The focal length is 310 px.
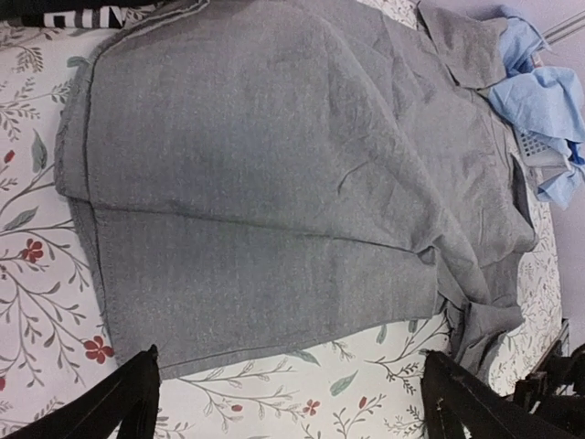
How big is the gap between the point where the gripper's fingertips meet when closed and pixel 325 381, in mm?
159

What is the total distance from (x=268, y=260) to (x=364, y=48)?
27.8 centimetres

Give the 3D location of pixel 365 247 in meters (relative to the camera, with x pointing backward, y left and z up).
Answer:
(-0.264, -0.065, -0.028)

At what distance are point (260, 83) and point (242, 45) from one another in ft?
0.145

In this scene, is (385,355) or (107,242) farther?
(385,355)

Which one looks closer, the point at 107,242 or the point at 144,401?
the point at 144,401

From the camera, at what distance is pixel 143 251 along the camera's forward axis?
185 mm

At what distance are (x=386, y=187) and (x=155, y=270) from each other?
21.6 centimetres

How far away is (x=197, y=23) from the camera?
0.235 m

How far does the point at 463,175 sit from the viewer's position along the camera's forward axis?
1.199 feet

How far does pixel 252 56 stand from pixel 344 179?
0.139 m

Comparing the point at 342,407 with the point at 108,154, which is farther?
the point at 342,407

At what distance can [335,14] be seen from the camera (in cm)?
32.6

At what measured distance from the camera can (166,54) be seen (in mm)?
217

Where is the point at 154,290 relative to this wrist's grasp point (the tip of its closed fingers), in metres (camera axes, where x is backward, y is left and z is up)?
(-0.089, 0.087, 0.004)

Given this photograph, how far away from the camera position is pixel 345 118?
0.286 m

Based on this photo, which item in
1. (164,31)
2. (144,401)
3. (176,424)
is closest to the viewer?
(144,401)

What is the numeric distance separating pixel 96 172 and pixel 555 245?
0.867 m

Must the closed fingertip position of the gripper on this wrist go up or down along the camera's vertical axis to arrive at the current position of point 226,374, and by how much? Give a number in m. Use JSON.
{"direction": "down", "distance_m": 0.058}

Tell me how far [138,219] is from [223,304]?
80 millimetres

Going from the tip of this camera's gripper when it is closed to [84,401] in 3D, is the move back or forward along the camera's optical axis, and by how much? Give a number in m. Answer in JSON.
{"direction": "back", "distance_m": 0.036}

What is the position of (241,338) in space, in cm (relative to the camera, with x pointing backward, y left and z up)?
(-20.2, 3.3, -8.5)

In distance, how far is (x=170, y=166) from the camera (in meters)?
0.204

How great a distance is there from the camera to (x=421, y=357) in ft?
0.920

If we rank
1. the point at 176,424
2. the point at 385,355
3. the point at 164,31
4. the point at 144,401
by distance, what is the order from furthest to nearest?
1. the point at 385,355
2. the point at 164,31
3. the point at 176,424
4. the point at 144,401

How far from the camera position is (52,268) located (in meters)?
0.156

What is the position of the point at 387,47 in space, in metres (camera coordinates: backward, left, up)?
(-0.354, -0.127, 0.220)
